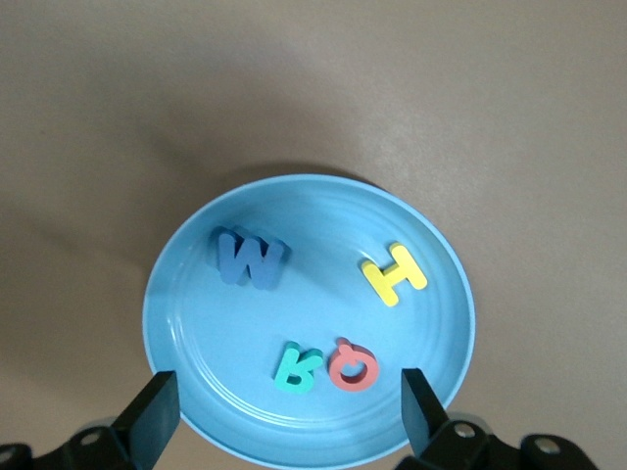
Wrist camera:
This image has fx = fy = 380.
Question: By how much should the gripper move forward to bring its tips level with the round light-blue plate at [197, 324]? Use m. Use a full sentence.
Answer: The forward distance from the fingertips along the approach axis to the round light-blue plate at [197, 324] is 0.077m.

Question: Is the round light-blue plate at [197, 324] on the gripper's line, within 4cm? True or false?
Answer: false

